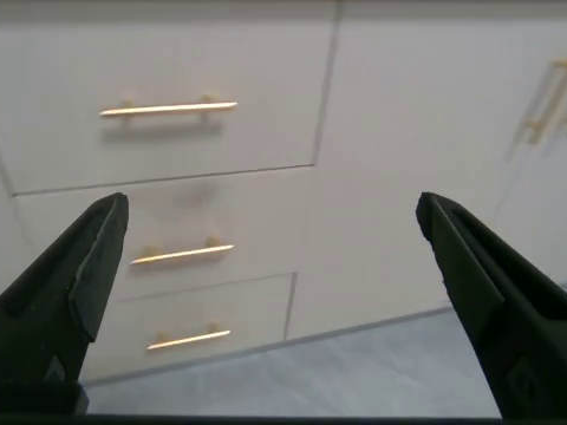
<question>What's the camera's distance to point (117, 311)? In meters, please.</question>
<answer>0.653 meters or so.</answer>
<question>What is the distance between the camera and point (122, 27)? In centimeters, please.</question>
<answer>The camera is 38.9 centimeters from point (122, 27).</answer>
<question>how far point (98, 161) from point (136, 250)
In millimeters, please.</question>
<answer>Around 169 millimeters.</answer>
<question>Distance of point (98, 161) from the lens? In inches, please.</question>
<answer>Maybe 18.7 inches.</answer>
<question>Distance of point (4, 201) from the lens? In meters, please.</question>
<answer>The camera is 0.461 meters from point (4, 201).</answer>
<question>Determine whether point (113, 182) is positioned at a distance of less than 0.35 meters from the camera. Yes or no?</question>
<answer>no</answer>
